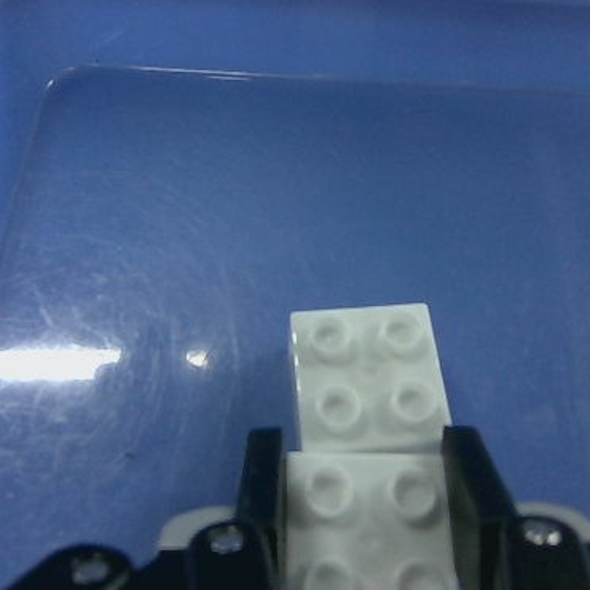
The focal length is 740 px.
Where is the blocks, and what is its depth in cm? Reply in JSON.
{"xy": [367, 375], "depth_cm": 15.8}
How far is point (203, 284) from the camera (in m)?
0.192
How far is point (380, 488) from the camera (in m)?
0.142
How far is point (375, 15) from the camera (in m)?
0.220
